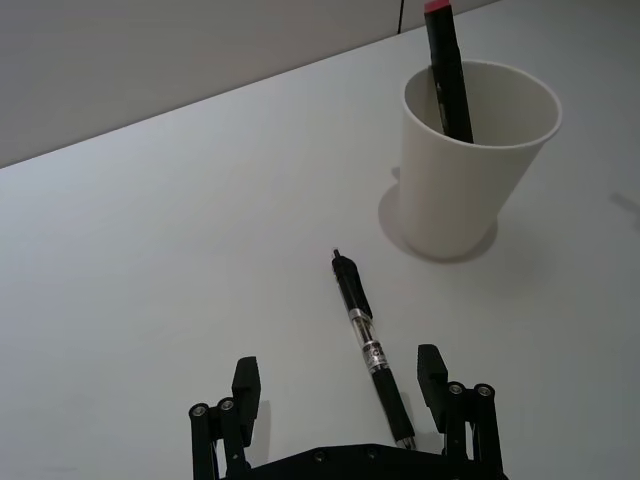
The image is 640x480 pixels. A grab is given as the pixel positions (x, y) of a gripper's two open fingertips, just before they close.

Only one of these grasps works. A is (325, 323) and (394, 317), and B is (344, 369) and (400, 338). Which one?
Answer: B

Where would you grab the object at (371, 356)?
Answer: [[348, 351], [390, 340]]

